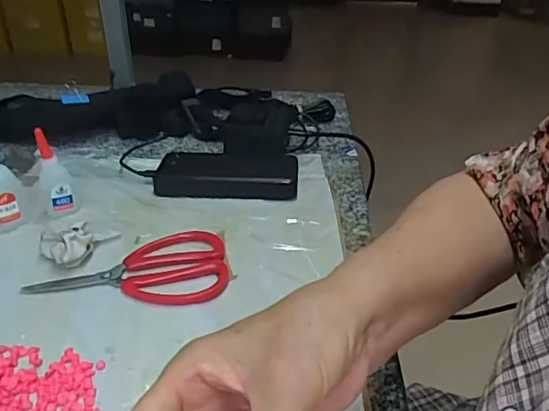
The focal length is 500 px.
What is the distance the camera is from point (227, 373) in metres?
0.211

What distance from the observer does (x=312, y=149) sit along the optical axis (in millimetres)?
686

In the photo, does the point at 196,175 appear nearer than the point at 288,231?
No

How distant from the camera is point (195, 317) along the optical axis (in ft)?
1.314

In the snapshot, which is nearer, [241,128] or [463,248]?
[463,248]

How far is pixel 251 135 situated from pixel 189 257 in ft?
0.797

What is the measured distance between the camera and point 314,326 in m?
0.217

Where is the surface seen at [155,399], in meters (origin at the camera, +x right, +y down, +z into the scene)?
(-0.048, 0.079, 0.206)

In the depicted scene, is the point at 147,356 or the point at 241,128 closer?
the point at 147,356

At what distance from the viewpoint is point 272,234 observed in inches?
19.62

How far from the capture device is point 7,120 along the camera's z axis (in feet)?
2.364

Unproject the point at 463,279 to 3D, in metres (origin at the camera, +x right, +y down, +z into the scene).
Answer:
(0.121, 0.047, 0.322)

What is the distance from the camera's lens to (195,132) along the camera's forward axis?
704 millimetres

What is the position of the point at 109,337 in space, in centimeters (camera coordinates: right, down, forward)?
(-12.4, 10.0, 38.1)

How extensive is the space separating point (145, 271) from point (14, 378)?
5.05 inches

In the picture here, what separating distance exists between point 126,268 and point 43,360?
0.340 feet

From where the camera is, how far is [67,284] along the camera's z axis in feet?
1.414

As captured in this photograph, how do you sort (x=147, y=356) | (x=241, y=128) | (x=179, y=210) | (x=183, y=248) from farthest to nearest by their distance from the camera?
(x=241, y=128) > (x=179, y=210) > (x=183, y=248) > (x=147, y=356)

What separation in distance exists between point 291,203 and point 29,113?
0.427m

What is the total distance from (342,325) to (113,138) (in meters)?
0.572

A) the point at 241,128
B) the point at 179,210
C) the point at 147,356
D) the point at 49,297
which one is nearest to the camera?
the point at 147,356

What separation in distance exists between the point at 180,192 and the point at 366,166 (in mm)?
277

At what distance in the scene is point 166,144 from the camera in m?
0.696
